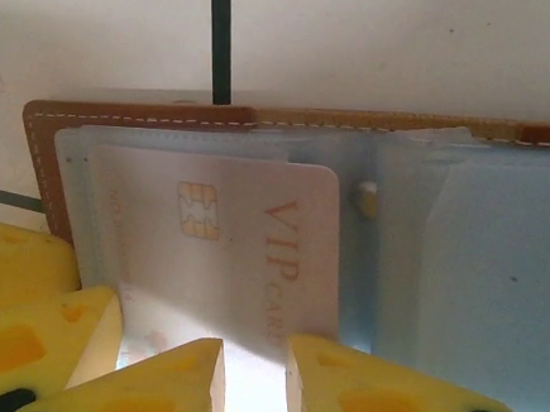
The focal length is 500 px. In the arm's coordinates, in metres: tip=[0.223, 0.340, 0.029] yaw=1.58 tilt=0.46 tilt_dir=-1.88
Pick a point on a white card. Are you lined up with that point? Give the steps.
White card: pixel (233, 250)
Going straight down, the gripper lands at: (266, 345)
Gap right in the picture ≈ -0.006 m
Gap up in the picture ≈ 0.019 m
Picture right, in the arm's axes = (cos(yaw), sin(yaw)) = (cos(1.58), sin(1.58)) = (-0.009, 1.000)
Picture up, in the arm's axes = (-sin(yaw), cos(yaw)) = (-1.000, -0.009)
Move = gap right · picture right + gap up · picture up = -0.006 · (-0.009, 1.000) + 0.019 · (-1.000, -0.009) = (-0.019, -0.006) m
Target = tip + move = (0.223, 0.340) + (-0.019, -0.006) = (0.204, 0.334) m
Distance to move = √((-0.019)² + (-0.006)²) = 0.01992 m
Lined up (within 0.02 m)? 0.01992 < 0.02, so yes
